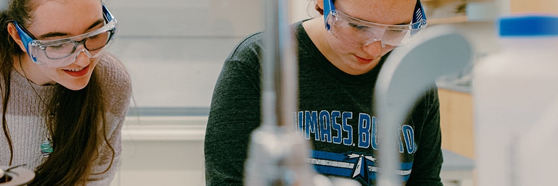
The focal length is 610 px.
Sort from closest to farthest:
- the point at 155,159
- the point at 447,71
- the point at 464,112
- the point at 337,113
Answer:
the point at 447,71, the point at 337,113, the point at 464,112, the point at 155,159

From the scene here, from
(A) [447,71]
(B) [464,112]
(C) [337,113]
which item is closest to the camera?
(A) [447,71]

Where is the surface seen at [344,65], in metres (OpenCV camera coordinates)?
(0.14, -0.06, 1.34)

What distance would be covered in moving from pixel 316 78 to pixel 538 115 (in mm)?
766

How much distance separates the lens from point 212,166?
1.21 m

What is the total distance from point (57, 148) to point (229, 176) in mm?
508

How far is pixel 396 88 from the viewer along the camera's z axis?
443 millimetres

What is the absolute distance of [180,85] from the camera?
315cm

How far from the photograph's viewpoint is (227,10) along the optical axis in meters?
3.12

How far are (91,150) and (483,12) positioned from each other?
6.48 feet

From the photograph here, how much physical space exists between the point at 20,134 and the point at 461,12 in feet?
7.36

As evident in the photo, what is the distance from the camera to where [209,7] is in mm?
3106

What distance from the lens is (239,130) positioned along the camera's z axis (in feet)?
3.87

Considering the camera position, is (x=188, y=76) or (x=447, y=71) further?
(x=188, y=76)

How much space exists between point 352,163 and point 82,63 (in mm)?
614

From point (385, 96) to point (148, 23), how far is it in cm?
272

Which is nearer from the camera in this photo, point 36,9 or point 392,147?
point 392,147

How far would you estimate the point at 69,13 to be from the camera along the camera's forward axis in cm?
130

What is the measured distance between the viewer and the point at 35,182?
4.44ft

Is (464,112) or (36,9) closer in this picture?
(36,9)

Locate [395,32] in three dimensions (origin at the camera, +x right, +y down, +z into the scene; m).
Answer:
(0.22, -0.12, 1.24)

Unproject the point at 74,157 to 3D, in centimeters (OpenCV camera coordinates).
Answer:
(-50, 16, 143)

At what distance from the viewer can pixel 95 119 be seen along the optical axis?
1.45m
